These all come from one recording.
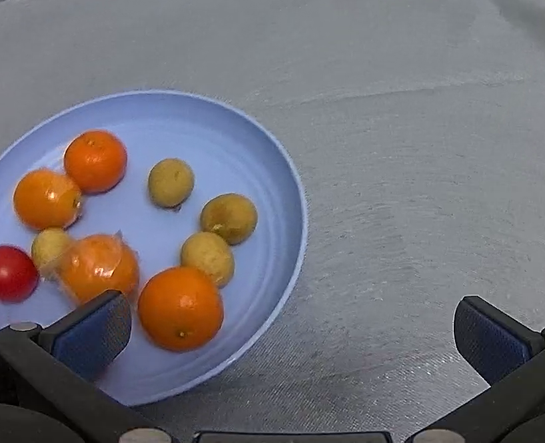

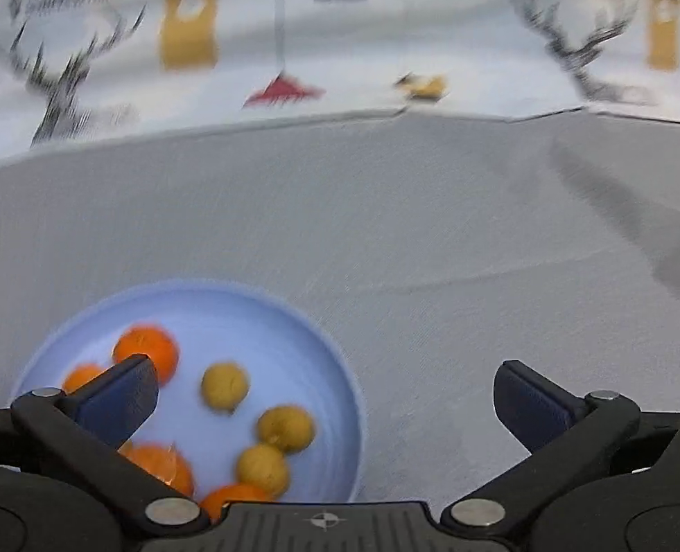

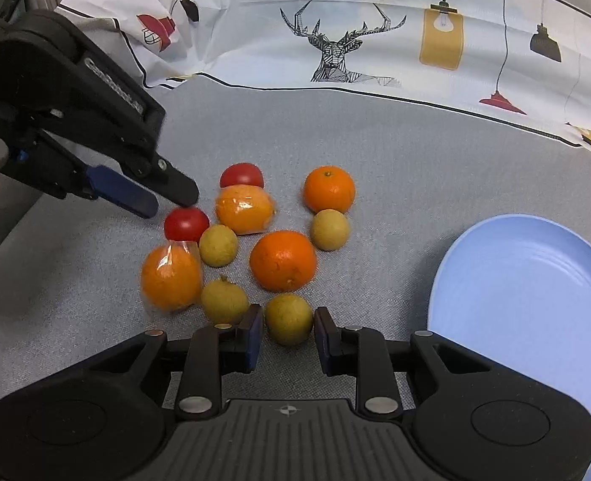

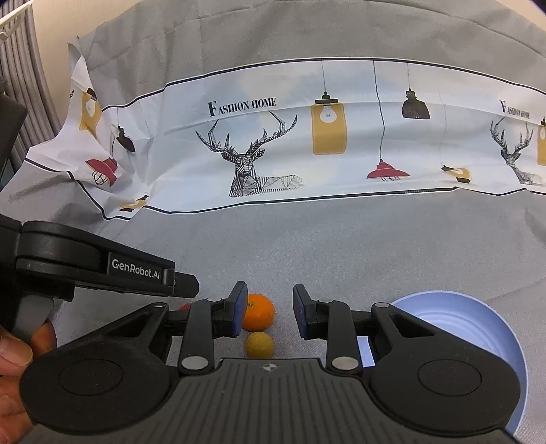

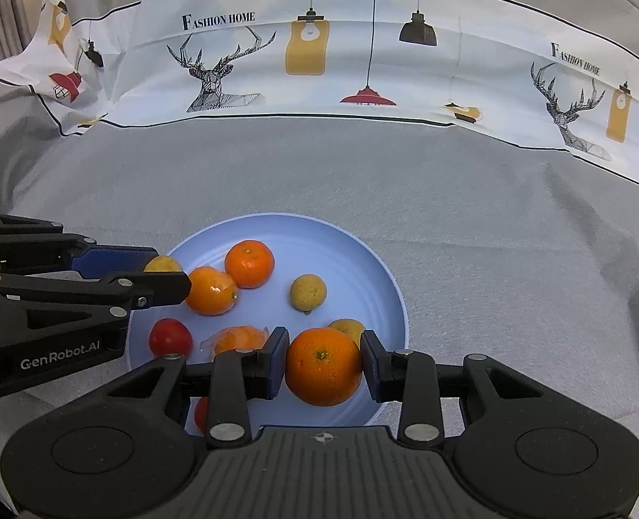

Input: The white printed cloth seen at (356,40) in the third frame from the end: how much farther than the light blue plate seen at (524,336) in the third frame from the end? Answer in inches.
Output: 9.1 inches
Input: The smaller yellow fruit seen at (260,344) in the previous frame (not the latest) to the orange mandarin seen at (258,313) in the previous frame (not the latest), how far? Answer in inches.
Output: 1.3 inches
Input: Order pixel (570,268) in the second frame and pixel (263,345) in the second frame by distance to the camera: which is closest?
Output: pixel (263,345) in the second frame
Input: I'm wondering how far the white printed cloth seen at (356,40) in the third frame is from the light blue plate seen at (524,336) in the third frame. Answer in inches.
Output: 16.7 inches
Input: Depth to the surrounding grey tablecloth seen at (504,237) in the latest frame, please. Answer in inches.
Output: 11.6 inches
